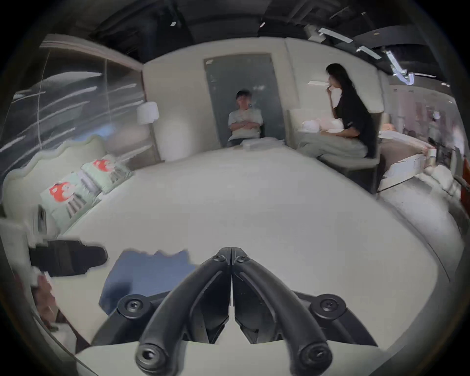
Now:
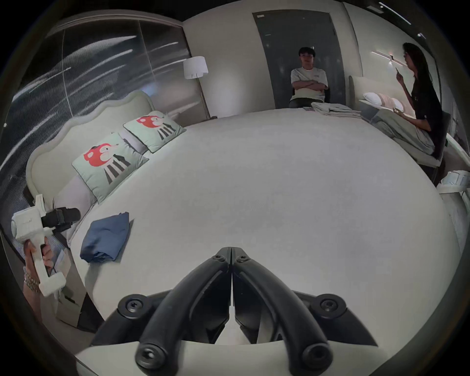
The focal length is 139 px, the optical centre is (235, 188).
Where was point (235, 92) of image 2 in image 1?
[183, 137]
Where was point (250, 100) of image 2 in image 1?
[197, 144]
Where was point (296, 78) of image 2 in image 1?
[232, 120]
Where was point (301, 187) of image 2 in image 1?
[194, 213]
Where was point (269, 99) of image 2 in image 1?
[213, 141]
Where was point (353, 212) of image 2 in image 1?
[229, 224]
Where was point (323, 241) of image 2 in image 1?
[196, 246]
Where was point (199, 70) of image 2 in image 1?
[150, 116]
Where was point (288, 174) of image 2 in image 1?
[189, 205]
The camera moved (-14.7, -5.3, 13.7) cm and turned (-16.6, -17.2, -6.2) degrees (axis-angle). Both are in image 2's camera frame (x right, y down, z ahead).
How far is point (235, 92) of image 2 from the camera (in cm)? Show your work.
Match in image 1: (183, 137)
Lens distortion: too large to triangulate
Estimated depth ≈ 226.7 cm
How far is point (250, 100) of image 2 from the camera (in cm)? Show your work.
Match in image 1: (197, 144)
Lens distortion: too large to triangulate
Estimated depth ≈ 231.7 cm
